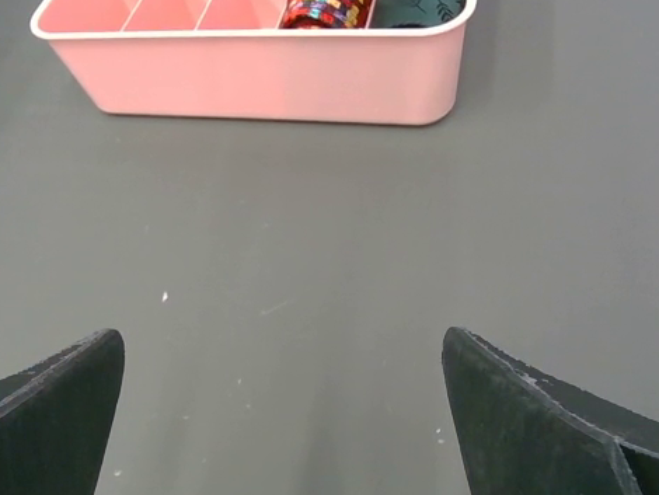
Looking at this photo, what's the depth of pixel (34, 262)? 369 millimeters
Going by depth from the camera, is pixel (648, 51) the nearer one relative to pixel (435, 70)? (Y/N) N
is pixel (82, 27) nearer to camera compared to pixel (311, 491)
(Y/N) N
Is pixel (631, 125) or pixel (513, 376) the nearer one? pixel (513, 376)
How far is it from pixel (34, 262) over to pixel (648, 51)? 452 millimeters
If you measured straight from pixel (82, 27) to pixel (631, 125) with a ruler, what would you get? 401 millimeters
